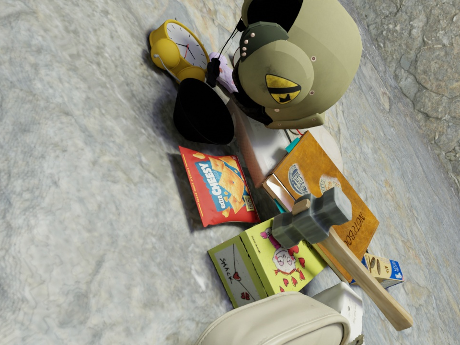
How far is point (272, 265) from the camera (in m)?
0.68
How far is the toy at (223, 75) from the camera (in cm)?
90.2
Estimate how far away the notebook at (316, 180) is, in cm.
77.5
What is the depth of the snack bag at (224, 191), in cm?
70.7
